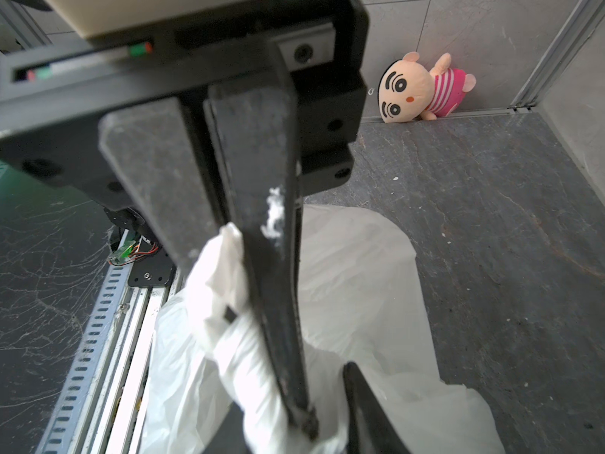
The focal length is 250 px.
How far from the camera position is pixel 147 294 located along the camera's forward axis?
415 millimetres

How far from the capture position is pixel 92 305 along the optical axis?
411mm

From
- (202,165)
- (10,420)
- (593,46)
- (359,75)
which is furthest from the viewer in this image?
(593,46)

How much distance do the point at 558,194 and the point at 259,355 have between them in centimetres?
58.3

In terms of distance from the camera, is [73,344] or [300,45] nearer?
[300,45]

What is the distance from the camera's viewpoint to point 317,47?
75mm

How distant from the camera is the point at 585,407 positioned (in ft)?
0.93

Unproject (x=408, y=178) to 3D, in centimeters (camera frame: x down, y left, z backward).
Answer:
(-8.5, -20.0, -47.3)

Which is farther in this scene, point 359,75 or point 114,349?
point 114,349

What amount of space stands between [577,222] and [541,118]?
0.24 meters

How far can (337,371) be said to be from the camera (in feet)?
0.28

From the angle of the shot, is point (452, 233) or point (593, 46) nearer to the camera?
point (452, 233)

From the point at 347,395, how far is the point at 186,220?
7.0cm

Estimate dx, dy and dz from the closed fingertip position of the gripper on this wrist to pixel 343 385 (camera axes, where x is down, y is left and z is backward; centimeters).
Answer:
(-0.1, -1.0, 1.0)

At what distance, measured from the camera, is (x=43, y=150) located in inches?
2.56

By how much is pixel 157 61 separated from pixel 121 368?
1.412ft

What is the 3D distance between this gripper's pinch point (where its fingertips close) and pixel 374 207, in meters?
0.39

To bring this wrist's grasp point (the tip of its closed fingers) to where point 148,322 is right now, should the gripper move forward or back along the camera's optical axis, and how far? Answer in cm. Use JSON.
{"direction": "forward", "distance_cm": 29.4}

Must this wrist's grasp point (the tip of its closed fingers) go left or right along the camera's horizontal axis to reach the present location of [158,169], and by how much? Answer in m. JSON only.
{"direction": "left", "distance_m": 0.036}

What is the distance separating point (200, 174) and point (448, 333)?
385 millimetres

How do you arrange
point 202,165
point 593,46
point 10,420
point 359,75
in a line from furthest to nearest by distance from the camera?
point 593,46
point 10,420
point 359,75
point 202,165

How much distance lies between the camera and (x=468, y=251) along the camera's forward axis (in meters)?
0.39

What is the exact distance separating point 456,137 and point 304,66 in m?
0.55

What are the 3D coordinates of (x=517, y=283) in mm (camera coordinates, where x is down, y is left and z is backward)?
(77, -312, -360)

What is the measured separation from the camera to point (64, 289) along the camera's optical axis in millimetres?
431

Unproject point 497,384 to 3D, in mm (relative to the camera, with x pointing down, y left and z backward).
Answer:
(180, -240, -304)

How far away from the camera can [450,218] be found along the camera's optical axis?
0.42 m
